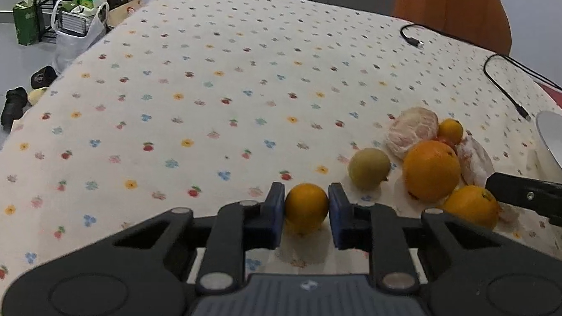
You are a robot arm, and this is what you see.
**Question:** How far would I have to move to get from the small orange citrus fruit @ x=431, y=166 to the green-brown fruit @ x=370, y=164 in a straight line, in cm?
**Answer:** 4.0 cm

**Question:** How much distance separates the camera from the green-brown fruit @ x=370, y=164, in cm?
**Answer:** 18.5 cm

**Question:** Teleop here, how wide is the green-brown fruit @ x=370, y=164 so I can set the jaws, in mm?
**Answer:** 27 mm

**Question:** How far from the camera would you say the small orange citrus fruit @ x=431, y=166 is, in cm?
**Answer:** 18.5 cm

